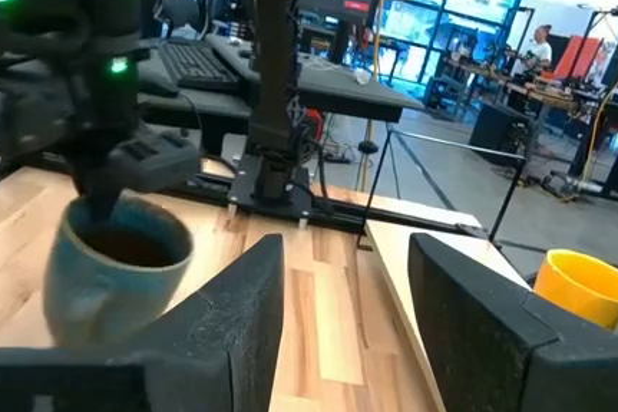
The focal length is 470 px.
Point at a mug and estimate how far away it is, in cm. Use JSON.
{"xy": [146, 233], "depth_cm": 36.7}
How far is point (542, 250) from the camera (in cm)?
287.4
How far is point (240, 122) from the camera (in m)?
0.98
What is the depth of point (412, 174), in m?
3.64
